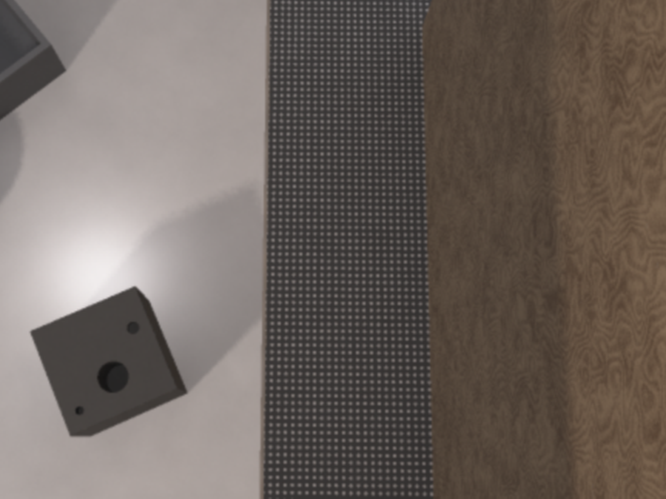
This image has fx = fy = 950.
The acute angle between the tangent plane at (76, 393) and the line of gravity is 90 deg.
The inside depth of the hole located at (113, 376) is 3 cm.
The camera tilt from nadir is 11 deg.
